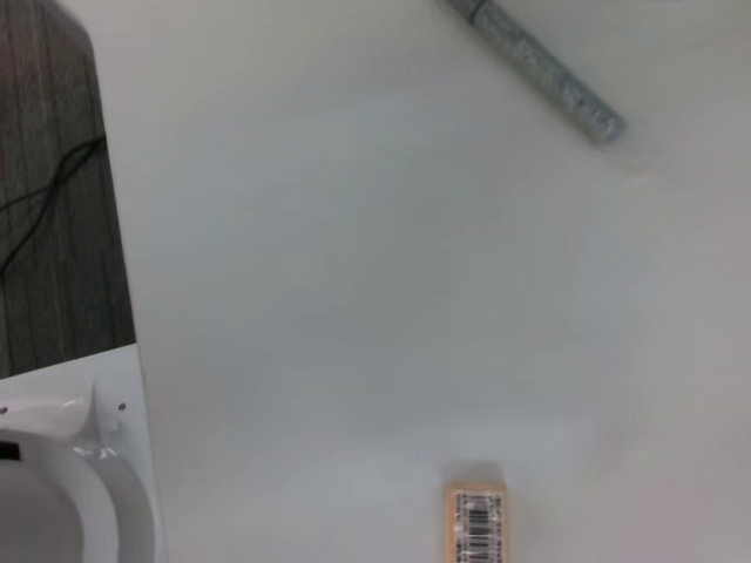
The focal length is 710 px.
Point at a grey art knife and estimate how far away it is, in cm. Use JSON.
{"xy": [533, 72], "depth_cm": 30.3}
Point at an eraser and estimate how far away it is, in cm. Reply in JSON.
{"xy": [474, 522], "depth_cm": 24.7}
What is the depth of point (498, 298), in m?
0.28
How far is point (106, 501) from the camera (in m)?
0.67
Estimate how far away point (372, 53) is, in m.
0.32
